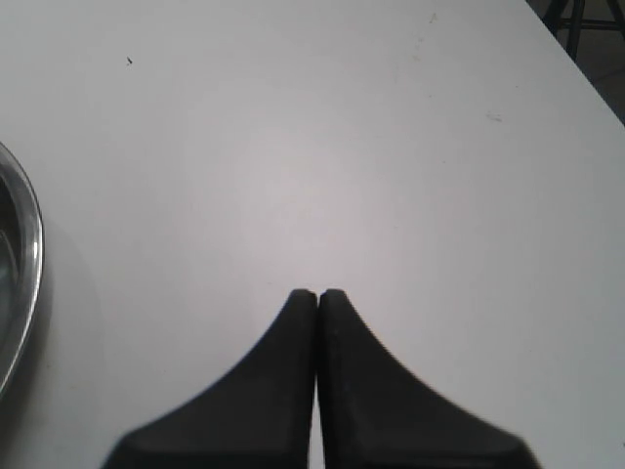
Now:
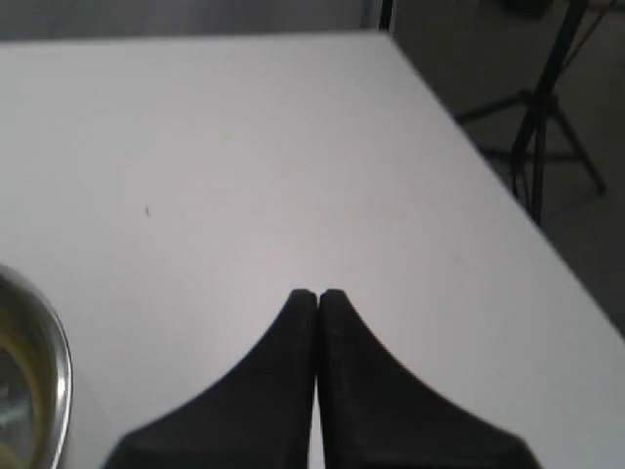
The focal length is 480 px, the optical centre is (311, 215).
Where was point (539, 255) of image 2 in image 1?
[592, 116]
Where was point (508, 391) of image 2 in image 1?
[546, 266]
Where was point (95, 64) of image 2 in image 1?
out of view
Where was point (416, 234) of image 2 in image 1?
[448, 92]
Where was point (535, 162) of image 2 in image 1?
[572, 26]
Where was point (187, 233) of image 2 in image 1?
[178, 87]
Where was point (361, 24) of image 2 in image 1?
out of view
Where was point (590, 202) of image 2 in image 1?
[622, 75]
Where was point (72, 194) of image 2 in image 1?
[40, 39]
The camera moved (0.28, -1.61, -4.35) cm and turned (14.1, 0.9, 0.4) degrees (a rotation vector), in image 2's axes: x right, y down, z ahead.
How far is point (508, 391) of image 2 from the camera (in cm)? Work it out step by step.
Same point in image 1: (546, 266)
Lens distortion: small
Without the rotation = (546, 266) rotated by (-14.1, -0.9, -0.4) degrees = (551, 389)
Shift in x = 551 − 508 = 43 px
Pixels from centre = 551 − 311 = 240 px
Depth = (focal length × move right − pixels from centre × move ahead) / shift = (480 × 0.28 − 240 × (-4.35)) / 43 = (134.4 − (-1044)) / 43 = 1178.4 / 43 = 27.4 cm
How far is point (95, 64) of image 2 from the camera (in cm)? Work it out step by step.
Same point in image 1: out of view, so can't triangulate
Depth ≈ 50.4 cm
